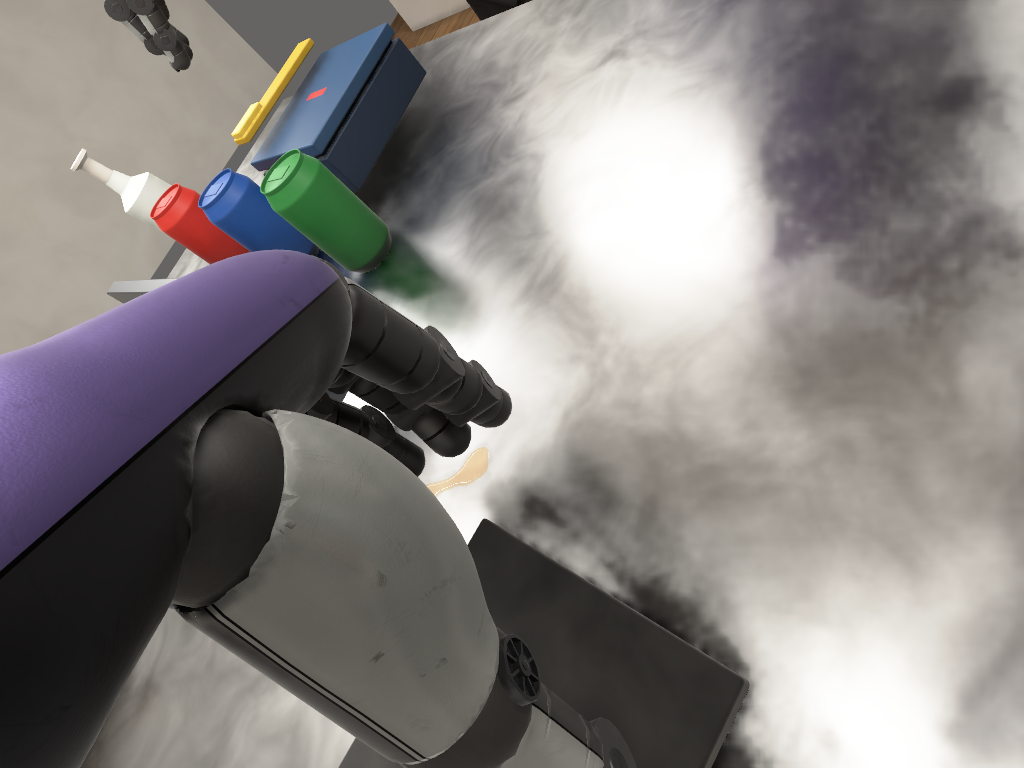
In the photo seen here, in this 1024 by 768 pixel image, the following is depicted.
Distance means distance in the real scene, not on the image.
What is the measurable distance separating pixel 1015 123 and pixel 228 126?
4.49 meters

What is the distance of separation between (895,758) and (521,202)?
16.21 inches

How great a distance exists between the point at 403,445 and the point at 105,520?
0.846ft

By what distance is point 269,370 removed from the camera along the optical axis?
14.6cm

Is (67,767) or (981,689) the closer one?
(67,767)

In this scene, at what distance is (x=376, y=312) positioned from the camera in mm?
231

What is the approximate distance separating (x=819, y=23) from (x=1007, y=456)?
0.31m

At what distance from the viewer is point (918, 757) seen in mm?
216

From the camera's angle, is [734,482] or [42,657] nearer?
[42,657]

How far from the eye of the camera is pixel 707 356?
33.9 centimetres

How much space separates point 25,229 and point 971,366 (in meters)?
4.14

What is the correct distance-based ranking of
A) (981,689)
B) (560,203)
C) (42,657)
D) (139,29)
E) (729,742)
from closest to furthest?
(42,657) < (981,689) < (729,742) < (560,203) < (139,29)

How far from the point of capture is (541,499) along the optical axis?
0.35 metres

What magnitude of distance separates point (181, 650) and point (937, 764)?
0.47 m

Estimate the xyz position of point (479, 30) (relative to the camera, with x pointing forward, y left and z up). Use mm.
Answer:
(711, 36, 391)

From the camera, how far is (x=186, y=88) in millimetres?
3825

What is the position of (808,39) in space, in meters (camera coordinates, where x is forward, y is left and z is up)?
(0.413, -0.190, 0.221)

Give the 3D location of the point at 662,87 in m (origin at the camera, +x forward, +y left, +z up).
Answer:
(0.474, -0.111, 0.219)

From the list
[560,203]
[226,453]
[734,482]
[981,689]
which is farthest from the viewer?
[560,203]

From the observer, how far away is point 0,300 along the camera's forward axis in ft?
10.69

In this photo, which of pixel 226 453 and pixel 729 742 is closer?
pixel 226 453

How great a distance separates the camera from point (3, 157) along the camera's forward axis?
321.9 cm

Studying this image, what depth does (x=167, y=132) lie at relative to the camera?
3769 millimetres
